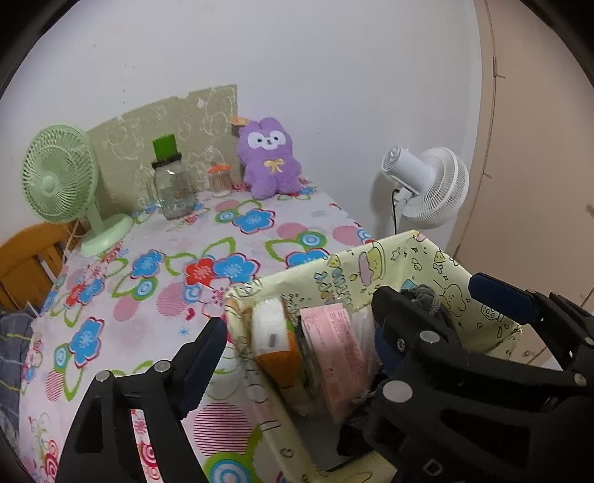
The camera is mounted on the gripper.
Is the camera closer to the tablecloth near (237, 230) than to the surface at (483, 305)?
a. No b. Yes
a

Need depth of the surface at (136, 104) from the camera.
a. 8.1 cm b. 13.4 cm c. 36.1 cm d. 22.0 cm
c

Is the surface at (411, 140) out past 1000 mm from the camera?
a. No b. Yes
a

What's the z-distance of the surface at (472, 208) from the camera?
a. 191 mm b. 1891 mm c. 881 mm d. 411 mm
c

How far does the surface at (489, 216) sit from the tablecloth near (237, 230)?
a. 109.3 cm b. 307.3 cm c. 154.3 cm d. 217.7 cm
a

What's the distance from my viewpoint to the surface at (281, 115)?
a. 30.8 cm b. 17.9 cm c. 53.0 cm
c

